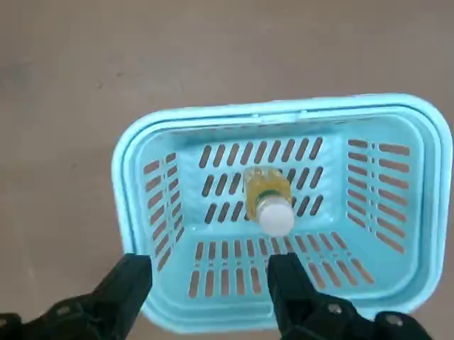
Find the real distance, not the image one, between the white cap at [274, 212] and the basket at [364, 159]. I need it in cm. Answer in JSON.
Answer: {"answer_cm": 17.3}
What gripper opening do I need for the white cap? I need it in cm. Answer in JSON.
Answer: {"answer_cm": 3.9}
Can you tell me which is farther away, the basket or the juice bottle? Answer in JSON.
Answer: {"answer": "basket"}
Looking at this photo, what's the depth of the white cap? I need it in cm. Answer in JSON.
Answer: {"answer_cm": 28.8}
